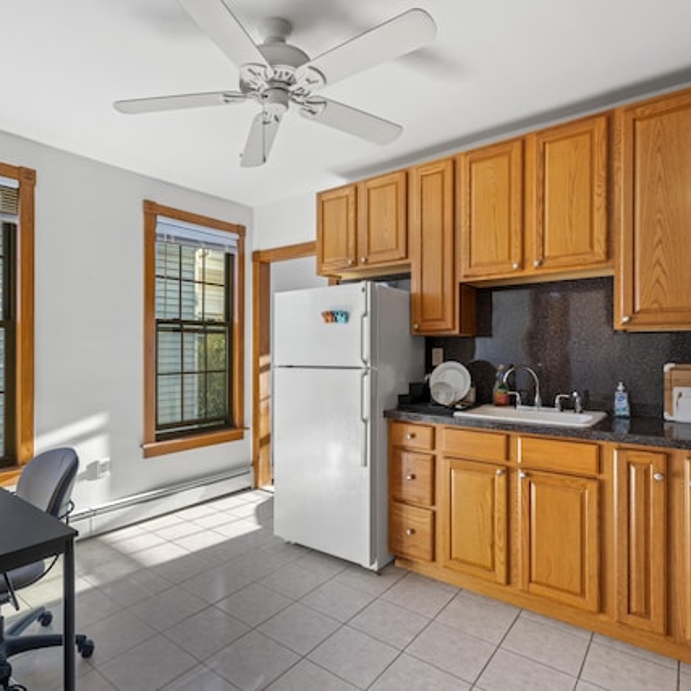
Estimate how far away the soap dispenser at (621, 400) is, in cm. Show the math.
Opposite edges: (622, 381), (621, 418)
Physical span ≈ 19.3 cm
Apparent span = √((622 - 621)² + (418 - 381)²) = 37 px
Focal length ≈ 490 px
Distance = focal length × physical span / apparent span = 490 × 19.3 / 37 = 255.6 cm
